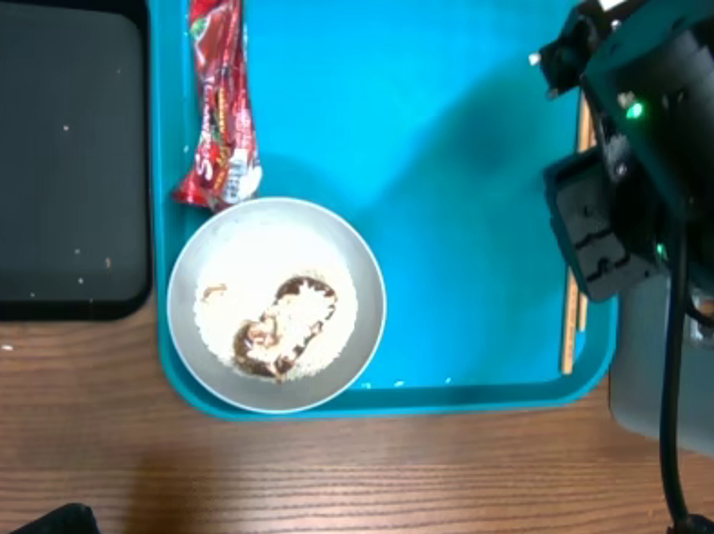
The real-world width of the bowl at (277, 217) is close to 12 cm.
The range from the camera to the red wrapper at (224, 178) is 32 cm.
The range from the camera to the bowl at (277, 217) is 34 cm.
